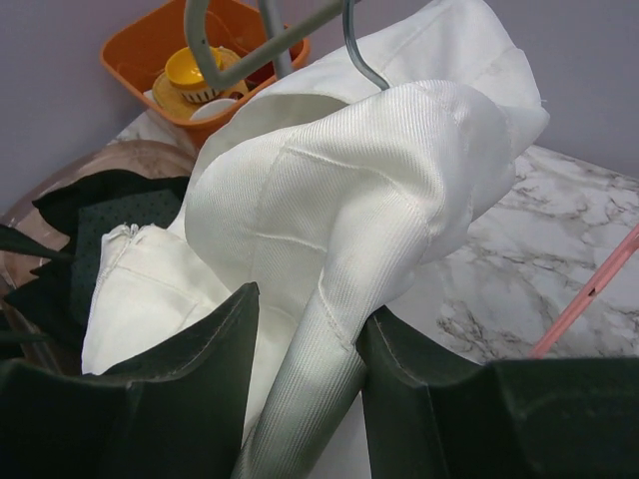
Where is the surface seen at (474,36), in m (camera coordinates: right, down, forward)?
(0.073, -0.099, 0.187)

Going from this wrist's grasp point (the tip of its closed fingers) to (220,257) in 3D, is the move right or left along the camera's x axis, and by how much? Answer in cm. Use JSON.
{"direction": "left", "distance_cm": 3.5}

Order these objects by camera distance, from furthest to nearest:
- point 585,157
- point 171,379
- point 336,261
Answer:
point 585,157
point 336,261
point 171,379

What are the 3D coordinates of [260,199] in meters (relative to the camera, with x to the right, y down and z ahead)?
(-0.022, -0.015, 0.136)

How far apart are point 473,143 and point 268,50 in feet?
0.570

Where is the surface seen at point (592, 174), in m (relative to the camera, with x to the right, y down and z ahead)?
(0.450, -0.112, 0.644)

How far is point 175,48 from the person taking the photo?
84.9cm

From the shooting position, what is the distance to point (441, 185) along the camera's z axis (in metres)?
0.113

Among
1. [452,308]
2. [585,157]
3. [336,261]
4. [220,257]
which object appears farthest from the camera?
[585,157]

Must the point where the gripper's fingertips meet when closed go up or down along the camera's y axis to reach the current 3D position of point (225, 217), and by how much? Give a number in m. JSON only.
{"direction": "up", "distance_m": 0.029}

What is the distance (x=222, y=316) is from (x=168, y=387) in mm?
49

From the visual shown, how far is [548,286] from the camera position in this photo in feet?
1.832

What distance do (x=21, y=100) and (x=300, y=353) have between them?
87.6 cm

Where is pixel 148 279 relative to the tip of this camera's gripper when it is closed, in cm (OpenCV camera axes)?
(-7.6, -0.2, 3.4)

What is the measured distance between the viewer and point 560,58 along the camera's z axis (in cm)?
57.0

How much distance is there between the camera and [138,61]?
809mm

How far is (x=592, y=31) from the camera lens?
0.521 m

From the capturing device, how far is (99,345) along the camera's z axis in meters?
0.164

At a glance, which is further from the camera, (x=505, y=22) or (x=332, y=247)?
(x=505, y=22)

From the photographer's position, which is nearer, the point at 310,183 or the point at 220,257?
the point at 310,183

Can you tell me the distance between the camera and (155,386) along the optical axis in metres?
0.056

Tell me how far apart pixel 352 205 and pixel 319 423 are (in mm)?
64

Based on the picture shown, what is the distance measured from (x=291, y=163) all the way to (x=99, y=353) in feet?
0.378

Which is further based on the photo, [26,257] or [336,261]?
[26,257]

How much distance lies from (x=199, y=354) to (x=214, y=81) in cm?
20.8

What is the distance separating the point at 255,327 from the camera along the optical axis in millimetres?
129

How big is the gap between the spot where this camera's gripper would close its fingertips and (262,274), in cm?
1.9
